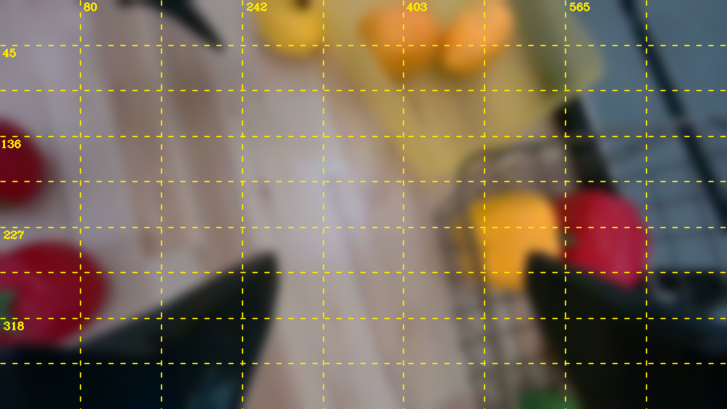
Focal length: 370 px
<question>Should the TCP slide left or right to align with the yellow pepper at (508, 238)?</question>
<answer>right</answer>
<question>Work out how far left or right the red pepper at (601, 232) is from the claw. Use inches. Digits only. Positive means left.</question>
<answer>-6.8</answer>
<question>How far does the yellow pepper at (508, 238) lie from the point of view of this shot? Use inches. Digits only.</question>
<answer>10.7</answer>
